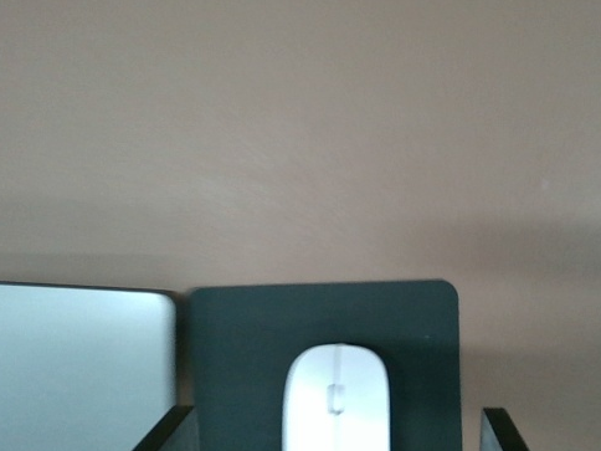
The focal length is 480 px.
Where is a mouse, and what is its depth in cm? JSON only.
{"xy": [337, 439], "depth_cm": 26.4}
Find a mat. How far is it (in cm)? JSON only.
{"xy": [328, 321], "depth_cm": 27.3}
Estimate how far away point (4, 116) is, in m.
0.282
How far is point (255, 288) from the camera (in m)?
0.275
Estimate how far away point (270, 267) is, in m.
0.274
